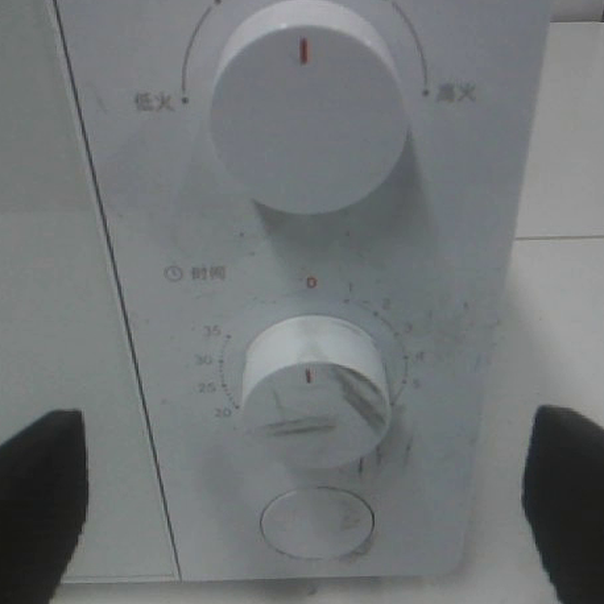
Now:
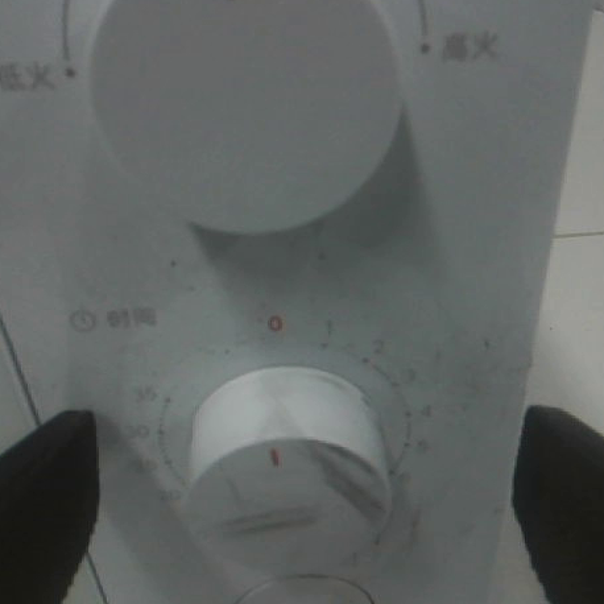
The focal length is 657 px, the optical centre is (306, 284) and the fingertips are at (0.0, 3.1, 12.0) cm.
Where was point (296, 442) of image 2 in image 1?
[324, 365]
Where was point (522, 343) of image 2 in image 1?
[493, 307]
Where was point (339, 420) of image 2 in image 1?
[355, 353]
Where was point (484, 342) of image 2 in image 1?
[464, 304]
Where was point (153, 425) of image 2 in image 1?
[216, 355]
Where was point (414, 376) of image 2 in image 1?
[411, 328]
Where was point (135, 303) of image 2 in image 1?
[212, 263]
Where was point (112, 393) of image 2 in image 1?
[188, 329]
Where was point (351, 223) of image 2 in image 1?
[370, 212]
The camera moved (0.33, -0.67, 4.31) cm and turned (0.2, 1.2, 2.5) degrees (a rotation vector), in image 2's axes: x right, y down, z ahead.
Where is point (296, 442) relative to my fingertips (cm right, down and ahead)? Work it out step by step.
Match in image 1: (324, 365)
Lens distortion: small
Without the rotation = (324, 365) rotated by (-0.2, -1.2, -2.5) degrees = (314, 367)
Parallax in y = 367 - 442 = -75 px
Pixels from centre = 367 - 284 = 83 px
Depth = (focal length * move down - pixels from centre * move ahead) / parallax = (657 * (-0.67) - 83 * 4.31) / (-75) = (-440.19 - 357.73) / (-75) = -797.92 / (-75) = 10.6 cm
Right of the camera = (x - centre x) * depth / focal length = (296 - 306) * 10.6 / 657 = -0.2 cm
Down from the camera = (y - centre y) * depth / focal length = (442 - 284) * 10.6 / 657 = 2.5 cm
Offset = (right, down, depth) - fingertips = (-0.2, 2.5, 10.6) - (0.0, 3.1, 12.0) = (-0.2, -0.6, -1.4) cm
Would closing now pinch that exact spot? maybe
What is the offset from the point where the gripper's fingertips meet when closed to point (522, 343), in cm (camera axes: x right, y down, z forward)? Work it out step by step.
Match in image 1: (493, 307)
Lens distortion: small
Without the rotation = (493, 307) rotated by (-0.2, -1.2, -2.5) degrees = (479, 301)
Parallax in x = 479 - 522 = -43 px
Pixels from centre = 479 - 306 = 173 px
Depth = (focal length * move right - pixels from centre * move ahead) / parallax = (657 * 0.33 - 173 * 4.31) / (-43) = (216.81 - 745.63) / (-43) = -528.82 / (-43) = 12.3 cm
Right of the camera = (x - centre x) * depth / focal length = (522 - 306) * 12.3 / 657 = 4.0 cm
Down from the camera = (y - centre y) * depth / focal length = (343 - 284) * 12.3 / 657 = 1.1 cm
Offset = (right, down, depth) - fingertips = (4.0, 1.1, 12.3) - (0.0, 3.1, 12.0) = (4.0, -2.0, 0.3) cm
Would closing now pinch that exact spot? no
